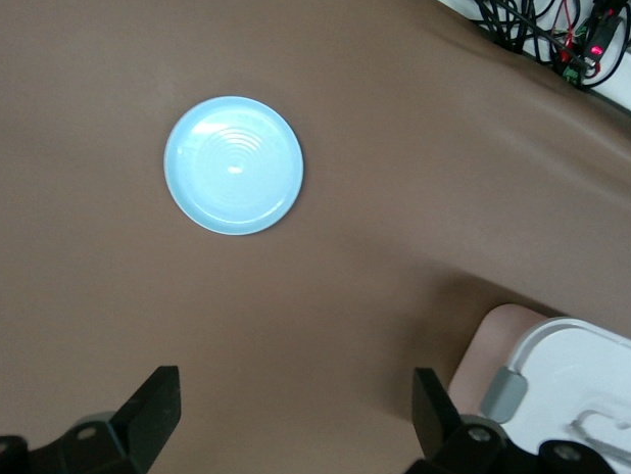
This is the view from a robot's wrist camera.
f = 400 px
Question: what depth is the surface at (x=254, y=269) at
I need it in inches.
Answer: Close to 22.8 in.

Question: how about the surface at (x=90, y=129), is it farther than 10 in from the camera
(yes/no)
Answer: yes

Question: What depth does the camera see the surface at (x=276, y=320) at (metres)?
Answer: 0.592 m.

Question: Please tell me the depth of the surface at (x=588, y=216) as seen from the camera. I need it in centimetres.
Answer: It's roughly 59.3 cm from the lens.

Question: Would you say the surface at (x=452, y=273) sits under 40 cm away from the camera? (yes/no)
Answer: no

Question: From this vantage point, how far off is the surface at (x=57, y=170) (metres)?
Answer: About 0.544 m from the camera.

